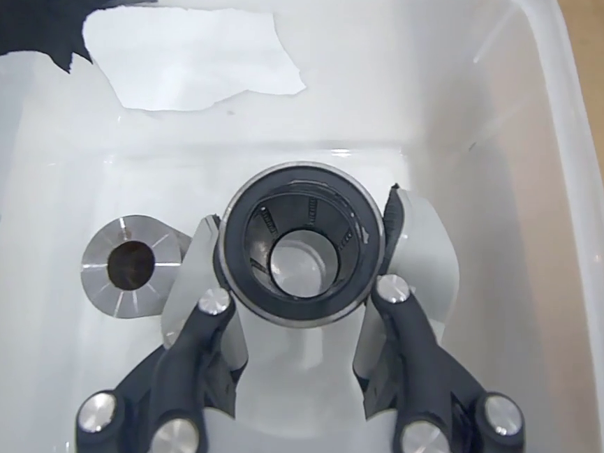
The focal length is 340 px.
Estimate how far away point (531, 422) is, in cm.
9.1
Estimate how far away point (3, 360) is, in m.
0.151
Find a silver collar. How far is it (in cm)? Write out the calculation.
Pixel: (129, 264)
Edges: (109, 315), (149, 217)
Apparent size = √((149 − 109)² + (315 − 217)²) = 106 px
Physical size ≈ 3.8 cm
Distance from the camera = focal length × physical size ÷ apparent size = 340 × 3.8 ÷ 106 = 12.2 cm
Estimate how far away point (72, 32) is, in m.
0.106
